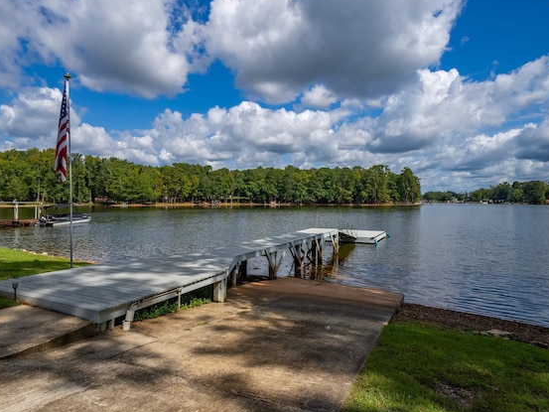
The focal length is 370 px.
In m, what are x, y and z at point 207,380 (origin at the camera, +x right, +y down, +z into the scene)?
(-0.80, 2.10, 4.44)

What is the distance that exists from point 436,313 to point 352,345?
6765 millimetres

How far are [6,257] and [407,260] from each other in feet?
68.2

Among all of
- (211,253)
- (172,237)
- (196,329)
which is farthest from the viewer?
(172,237)

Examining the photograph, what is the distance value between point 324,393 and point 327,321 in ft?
11.2

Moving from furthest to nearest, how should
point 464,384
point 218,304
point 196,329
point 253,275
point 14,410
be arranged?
point 253,275 → point 218,304 → point 196,329 → point 464,384 → point 14,410

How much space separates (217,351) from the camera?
5456 millimetres

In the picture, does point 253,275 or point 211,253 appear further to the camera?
point 253,275

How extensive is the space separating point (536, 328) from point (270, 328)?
28.3 feet

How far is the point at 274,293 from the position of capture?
11389mm

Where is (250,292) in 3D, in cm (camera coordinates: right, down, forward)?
(-75, 269, 1156)

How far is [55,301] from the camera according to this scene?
6378 millimetres

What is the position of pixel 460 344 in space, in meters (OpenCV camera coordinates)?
(3.40, 2.55, 6.96)

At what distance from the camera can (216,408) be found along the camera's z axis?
379cm

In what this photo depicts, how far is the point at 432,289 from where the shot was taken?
53.3ft

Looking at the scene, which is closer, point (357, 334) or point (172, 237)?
point (357, 334)

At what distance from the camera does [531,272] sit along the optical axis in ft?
65.4

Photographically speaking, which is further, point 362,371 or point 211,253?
point 211,253

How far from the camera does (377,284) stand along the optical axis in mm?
16976

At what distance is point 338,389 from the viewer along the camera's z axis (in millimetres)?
4408

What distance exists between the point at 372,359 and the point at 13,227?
42.1 meters

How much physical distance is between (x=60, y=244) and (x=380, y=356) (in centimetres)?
2646

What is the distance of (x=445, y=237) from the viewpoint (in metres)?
35.8
